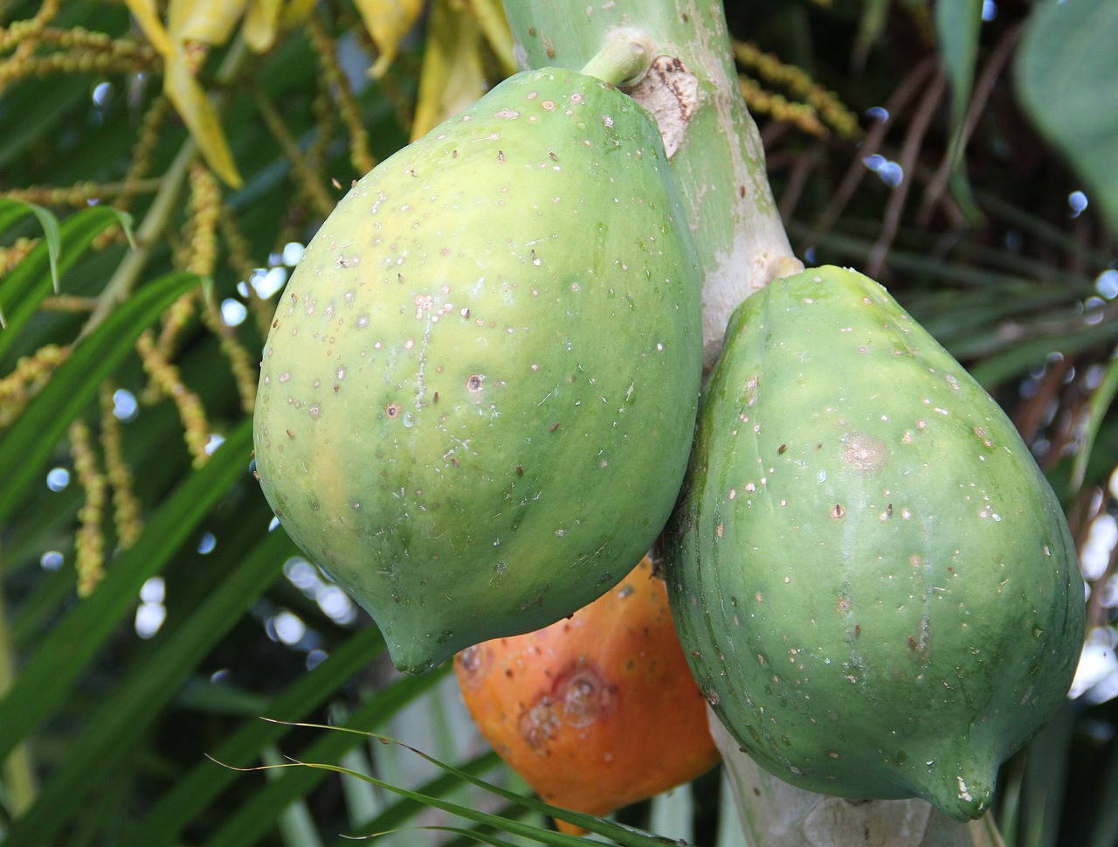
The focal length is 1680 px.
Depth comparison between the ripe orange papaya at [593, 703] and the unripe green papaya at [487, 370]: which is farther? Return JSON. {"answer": "ripe orange papaya"}
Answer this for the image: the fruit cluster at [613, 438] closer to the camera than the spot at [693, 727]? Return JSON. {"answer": true}
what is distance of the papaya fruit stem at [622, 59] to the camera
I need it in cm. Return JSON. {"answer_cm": 58.6}
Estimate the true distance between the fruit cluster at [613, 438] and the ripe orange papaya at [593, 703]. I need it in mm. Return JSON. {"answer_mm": 151}
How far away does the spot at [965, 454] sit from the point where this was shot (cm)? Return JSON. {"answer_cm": 51.4}
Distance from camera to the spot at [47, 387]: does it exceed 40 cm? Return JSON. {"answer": true}
